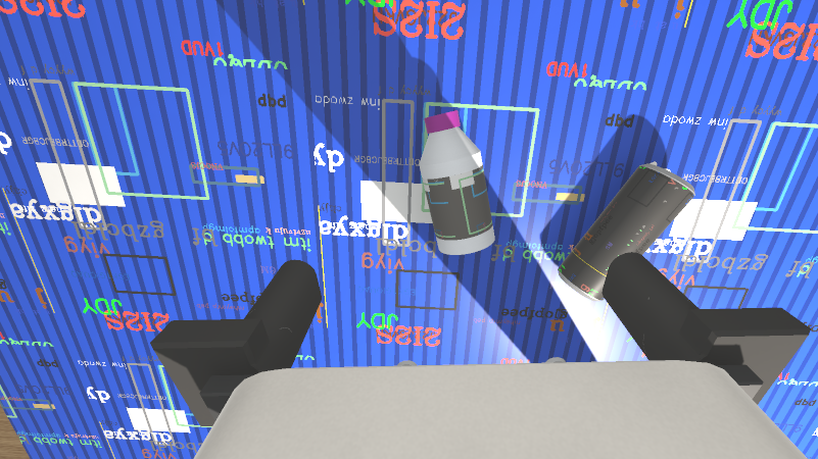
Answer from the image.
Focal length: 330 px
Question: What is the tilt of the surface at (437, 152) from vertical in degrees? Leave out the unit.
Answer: 50

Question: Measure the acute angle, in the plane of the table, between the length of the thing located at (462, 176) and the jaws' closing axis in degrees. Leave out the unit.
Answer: 79

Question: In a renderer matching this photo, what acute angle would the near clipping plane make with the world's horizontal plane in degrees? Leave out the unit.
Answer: 19

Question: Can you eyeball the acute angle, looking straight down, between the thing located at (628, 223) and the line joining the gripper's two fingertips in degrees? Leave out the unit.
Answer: 59

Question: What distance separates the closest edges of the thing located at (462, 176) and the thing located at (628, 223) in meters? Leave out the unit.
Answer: 0.080

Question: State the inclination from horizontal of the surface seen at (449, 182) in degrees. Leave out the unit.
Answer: 8

